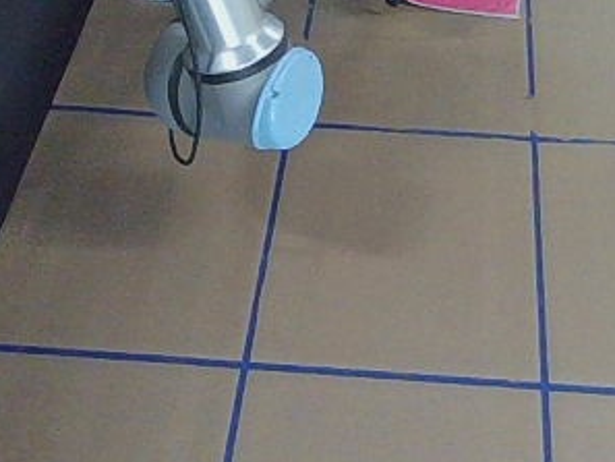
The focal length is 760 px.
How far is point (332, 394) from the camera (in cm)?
100.0
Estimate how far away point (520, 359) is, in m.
1.026
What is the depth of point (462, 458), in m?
0.953
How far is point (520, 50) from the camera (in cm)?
134.7
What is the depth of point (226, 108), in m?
0.836
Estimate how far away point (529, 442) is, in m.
0.964
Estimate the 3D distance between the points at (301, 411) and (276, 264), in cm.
21.8
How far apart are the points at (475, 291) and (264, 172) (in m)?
0.378
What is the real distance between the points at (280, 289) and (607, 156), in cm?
55.5
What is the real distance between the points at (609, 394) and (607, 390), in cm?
0.6
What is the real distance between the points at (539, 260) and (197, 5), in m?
0.619
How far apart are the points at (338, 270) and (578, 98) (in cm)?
50.8
